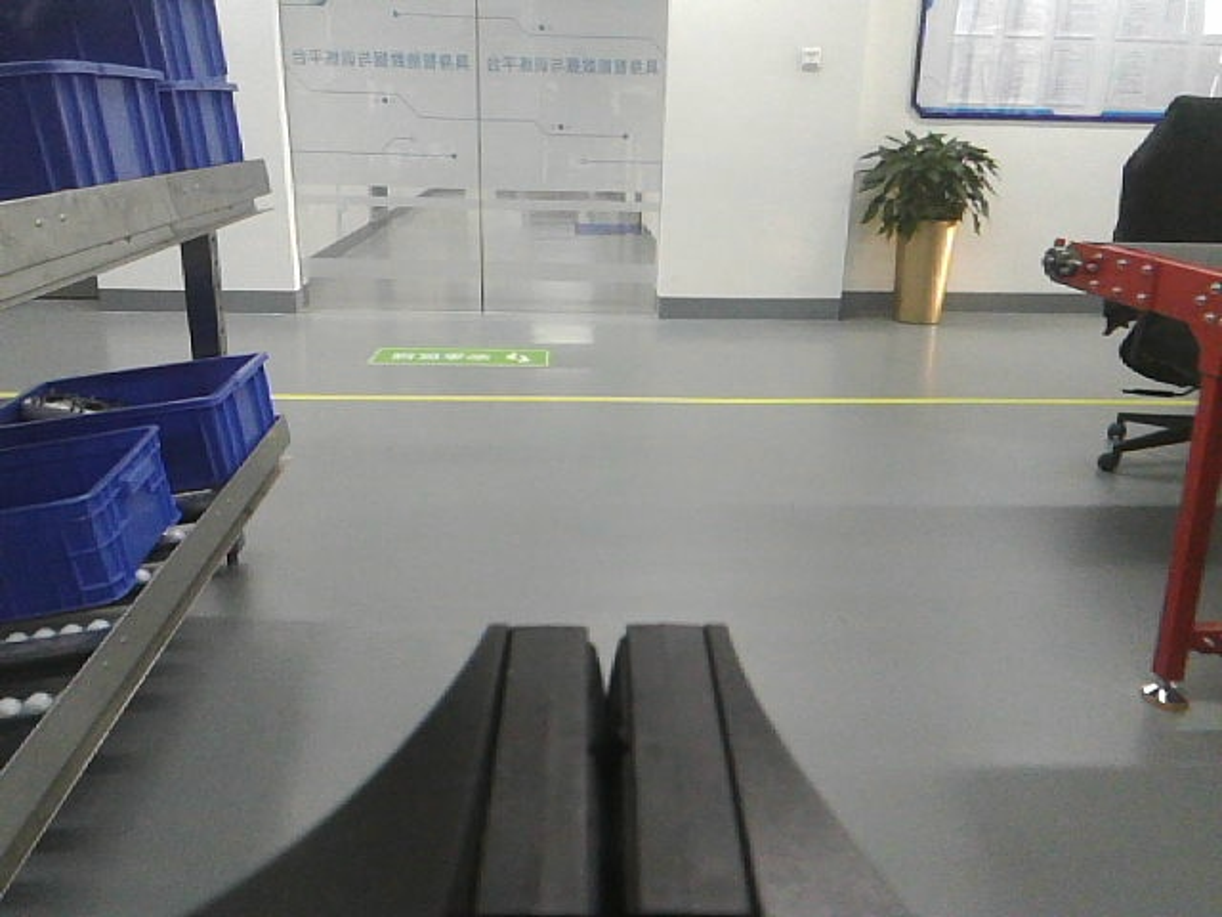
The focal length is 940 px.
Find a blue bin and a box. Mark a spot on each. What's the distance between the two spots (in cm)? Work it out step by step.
Blue bin: at (86, 501), depth ≈ 123.7 cm
Box: at (83, 123), depth ≈ 116.0 cm
Gap across the image ≈ 47.3 cm
Depth gap = 123.7 - 116.0 = 7.7 cm
Total distance = √(gap across the image² + depth gap²) = √(47.3² + 7.7²) = 47.9 cm
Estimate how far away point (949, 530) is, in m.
2.379
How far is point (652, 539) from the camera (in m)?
2.287
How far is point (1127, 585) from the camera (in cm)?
212.1
